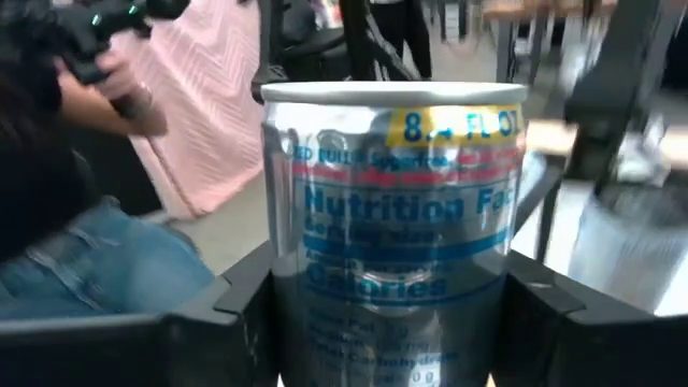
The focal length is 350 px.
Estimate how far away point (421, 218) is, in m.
0.06
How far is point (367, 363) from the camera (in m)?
0.07
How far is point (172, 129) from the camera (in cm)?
196.0
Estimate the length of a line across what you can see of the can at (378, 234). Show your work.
True span ≈ 4.9 cm
Opposite edges: (272, 234), (511, 234)
Span in the image = 511 - 272 = 239 px
